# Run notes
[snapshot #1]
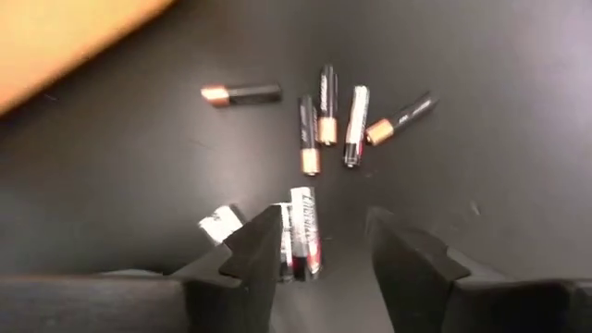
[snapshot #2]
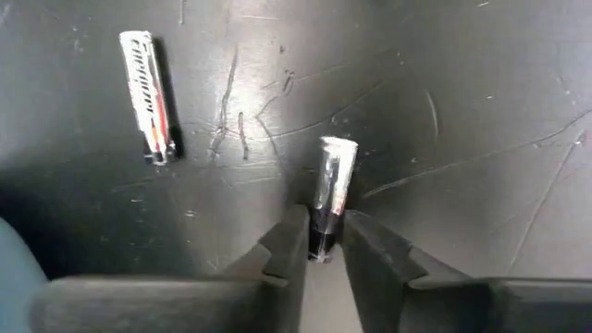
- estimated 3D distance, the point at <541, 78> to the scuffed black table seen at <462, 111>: 22 millimeters
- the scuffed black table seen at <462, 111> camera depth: 88 millimeters
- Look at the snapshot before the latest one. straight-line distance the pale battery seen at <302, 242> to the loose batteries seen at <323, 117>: 70 millimeters
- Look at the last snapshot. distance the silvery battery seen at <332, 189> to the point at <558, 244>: 75 millimeters
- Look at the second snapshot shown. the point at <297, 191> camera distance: 98 millimeters
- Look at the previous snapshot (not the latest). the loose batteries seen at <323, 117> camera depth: 166 millimeters
